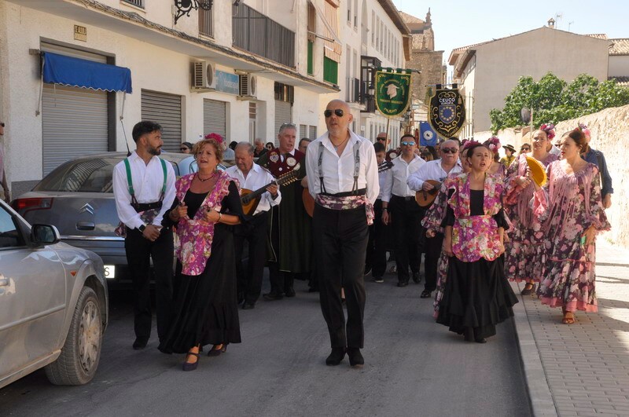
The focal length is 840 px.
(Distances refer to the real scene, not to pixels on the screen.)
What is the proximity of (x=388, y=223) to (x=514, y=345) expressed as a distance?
4148 mm

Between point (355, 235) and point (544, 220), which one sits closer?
point (355, 235)

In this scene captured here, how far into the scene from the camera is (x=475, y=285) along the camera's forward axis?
7477 millimetres

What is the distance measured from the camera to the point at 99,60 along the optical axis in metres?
15.6

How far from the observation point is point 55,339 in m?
5.38

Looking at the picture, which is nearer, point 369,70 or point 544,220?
point 544,220

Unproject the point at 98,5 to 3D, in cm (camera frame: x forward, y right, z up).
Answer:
(1327, -343, 322)

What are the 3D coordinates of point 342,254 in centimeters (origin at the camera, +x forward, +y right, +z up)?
(661, 22, -37)

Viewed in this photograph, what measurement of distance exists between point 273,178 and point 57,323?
416 centimetres

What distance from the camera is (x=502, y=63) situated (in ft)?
222

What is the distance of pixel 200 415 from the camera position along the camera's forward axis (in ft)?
17.4

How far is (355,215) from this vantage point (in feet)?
21.5

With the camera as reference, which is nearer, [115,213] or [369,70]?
[115,213]

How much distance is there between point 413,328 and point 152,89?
11114 millimetres

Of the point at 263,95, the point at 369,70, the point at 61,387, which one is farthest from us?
the point at 369,70

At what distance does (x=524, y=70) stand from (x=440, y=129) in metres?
48.6

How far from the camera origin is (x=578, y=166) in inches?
325

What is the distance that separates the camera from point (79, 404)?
18.0 ft

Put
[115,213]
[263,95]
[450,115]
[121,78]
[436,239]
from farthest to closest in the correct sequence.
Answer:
[263,95] → [450,115] → [121,78] → [436,239] → [115,213]

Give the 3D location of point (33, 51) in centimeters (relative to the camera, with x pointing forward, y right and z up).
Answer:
(1302, -438, 245)

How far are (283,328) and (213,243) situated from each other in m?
1.89

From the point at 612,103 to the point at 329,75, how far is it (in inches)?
732

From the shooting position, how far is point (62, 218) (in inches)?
324
